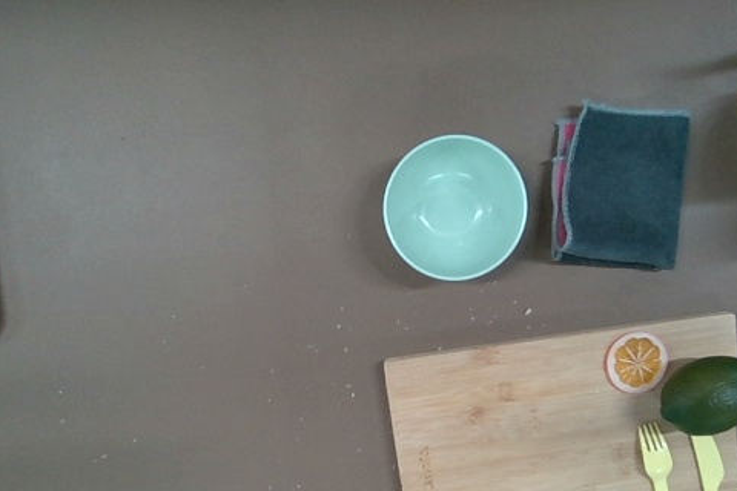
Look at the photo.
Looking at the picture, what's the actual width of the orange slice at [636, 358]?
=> Side to side, the width of the orange slice at [636, 358] is about 5.6 cm.
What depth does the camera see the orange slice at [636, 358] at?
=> The depth of the orange slice at [636, 358] is 54.5 cm.
